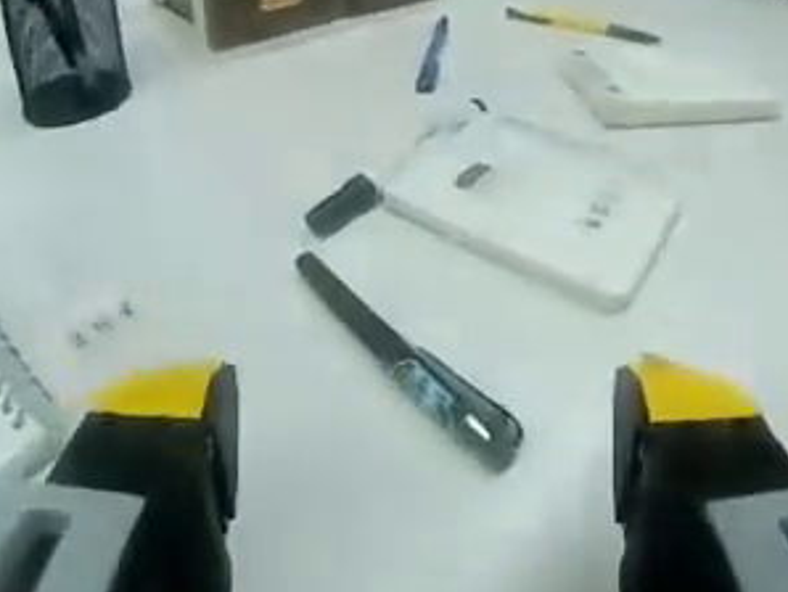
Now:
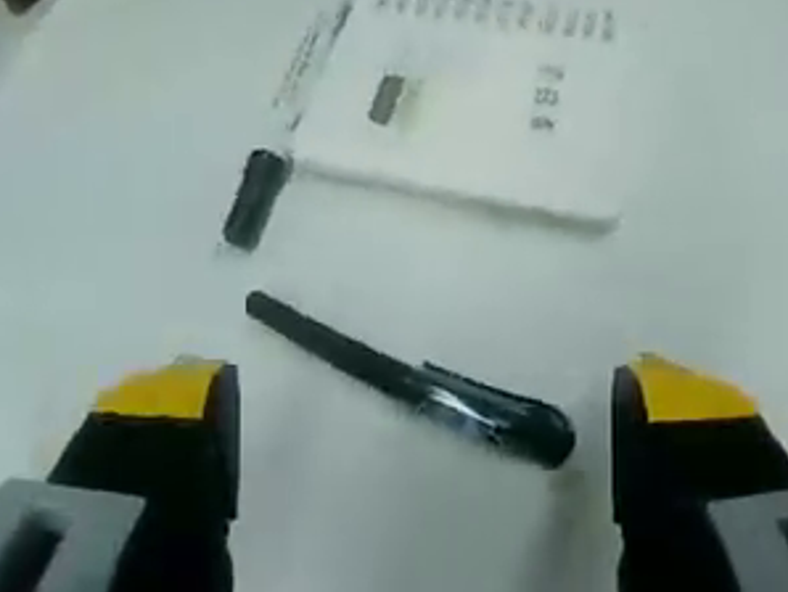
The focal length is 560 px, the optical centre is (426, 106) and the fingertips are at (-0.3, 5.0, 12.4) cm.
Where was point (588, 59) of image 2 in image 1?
[644, 195]
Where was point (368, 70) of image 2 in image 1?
[467, 157]
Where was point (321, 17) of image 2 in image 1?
[444, 121]
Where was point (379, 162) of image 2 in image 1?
[449, 212]
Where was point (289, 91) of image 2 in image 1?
[399, 155]
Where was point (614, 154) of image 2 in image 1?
[643, 259]
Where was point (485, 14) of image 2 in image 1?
[572, 149]
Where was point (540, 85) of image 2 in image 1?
[598, 201]
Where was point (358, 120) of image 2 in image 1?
[444, 182]
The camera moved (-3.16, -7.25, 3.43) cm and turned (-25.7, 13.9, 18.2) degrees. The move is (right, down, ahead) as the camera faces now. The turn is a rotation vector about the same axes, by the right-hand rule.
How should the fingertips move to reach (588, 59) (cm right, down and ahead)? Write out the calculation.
In image 1: (644, 195)
Lens distortion: small
Corrected for the turn = (644, 195) rotated by (25.7, -13.9, -18.2) degrees = (482, -108)
Shift in y = -108 − 59 = -167 px
Pixels from centre = -108 − 106 = -214 px
Depth = (focal length × move down − pixels from centre × move ahead) ÷ shift = (560 × (-7.25) − (-214) × 3.43) ÷ (-167) = (-4060 − (-734.02)) ÷ (-167) = -3325.98 ÷ (-167) = 19.9 cm
Right of the camera = (x − centre x) × depth ÷ focal length = (588 − 426) × 19.9 ÷ 560 = 5.8 cm
Down from the camera = (y − centre y) × depth ÷ focal length = (59 − 106) × 19.9 ÷ 560 = -1.7 cm
Offset = (right, down, depth) − fingertips = (5.8, -1.7, 19.9) − (-0.3, 5.0, 12.4) = (6.1, -6.7, 7.5) cm
Would the fingertips close on that exact spot? no
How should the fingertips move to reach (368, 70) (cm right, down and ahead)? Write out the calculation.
In image 1: (467, 157)
Lens distortion: small
Corrected for the turn = (467, 157) rotated by (25.7, -13.9, -18.2) degrees = (301, -95)
Shift in y = -95 − 70 = -165 px
Pixels from centre = -95 − 106 = -201 px
Depth = (focal length × move down − pixels from centre × move ahead) ÷ shift = (560 × (-7.25) − (-201) × 3.43) ÷ (-165) = (-4060 − (-689.43)) ÷ (-165) = -3370.57 ÷ (-165) = 20.4 cm
Right of the camera = (x − centre x) × depth ÷ focal length = (368 − 426) × 20.4 ÷ 560 = -2.1 cm
Down from the camera = (y − centre y) × depth ÷ focal length = (70 − 106) × 20.4 ÷ 560 = -1.3 cm
Offset = (right, down, depth) − fingertips = (-2.1, -1.3, 20.4) − (-0.3, 5.0, 12.4) = (-1.8, -6.3, 8.0) cm
Would the fingertips close on that exact spot? no
